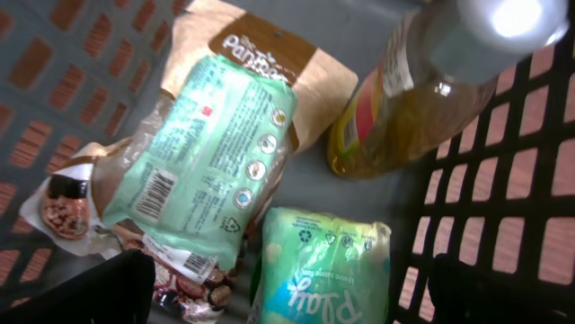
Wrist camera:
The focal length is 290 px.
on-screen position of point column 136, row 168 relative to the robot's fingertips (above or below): Above.
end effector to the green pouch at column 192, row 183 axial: 8 centimeters.
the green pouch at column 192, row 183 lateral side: Left.
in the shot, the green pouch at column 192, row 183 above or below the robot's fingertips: Above.
